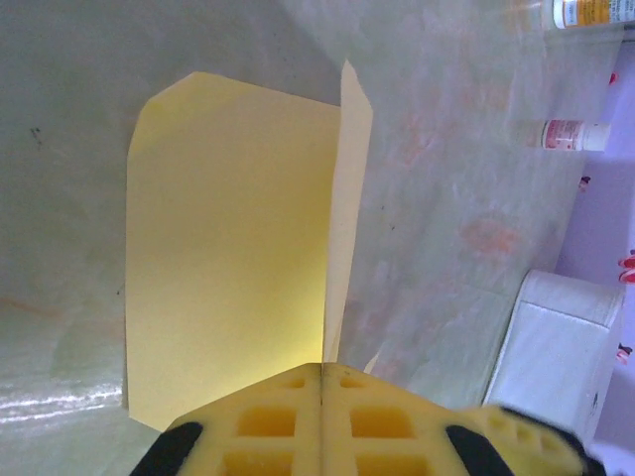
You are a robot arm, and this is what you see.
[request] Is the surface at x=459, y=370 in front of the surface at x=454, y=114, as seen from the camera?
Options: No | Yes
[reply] No
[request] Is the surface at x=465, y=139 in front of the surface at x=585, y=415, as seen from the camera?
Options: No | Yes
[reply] Yes
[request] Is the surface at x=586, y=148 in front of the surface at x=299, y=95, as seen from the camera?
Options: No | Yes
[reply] No
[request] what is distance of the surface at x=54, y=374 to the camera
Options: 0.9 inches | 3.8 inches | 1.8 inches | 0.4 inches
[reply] 3.8 inches
